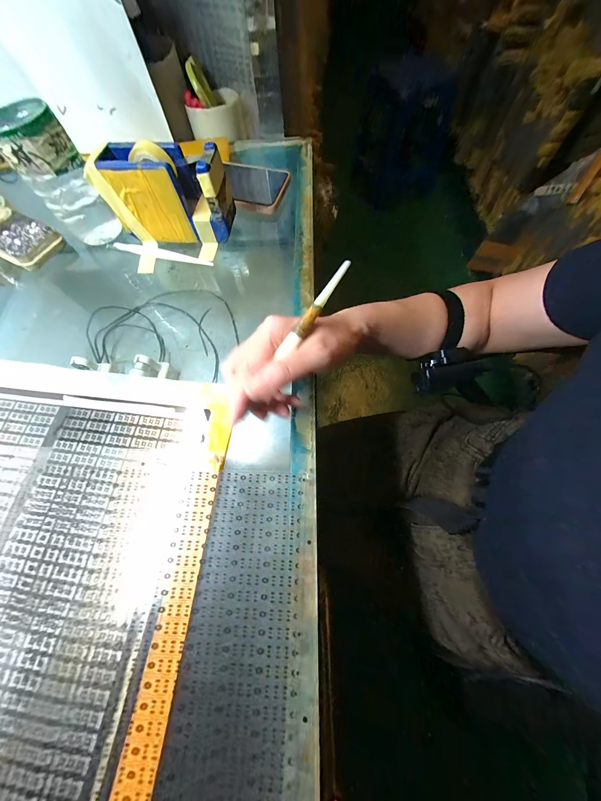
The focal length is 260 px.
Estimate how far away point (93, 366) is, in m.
0.407
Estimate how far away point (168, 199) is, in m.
0.276
